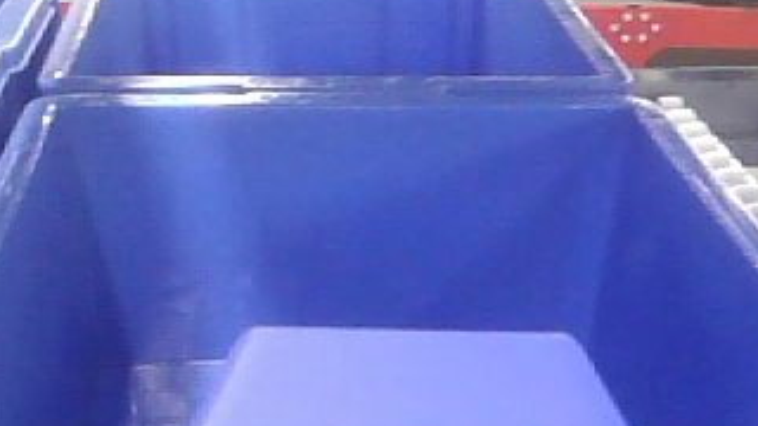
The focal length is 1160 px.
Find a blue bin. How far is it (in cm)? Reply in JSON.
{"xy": [195, 3], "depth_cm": 105.4}
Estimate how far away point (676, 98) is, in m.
1.168
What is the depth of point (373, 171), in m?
0.674
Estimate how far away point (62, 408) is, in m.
0.588
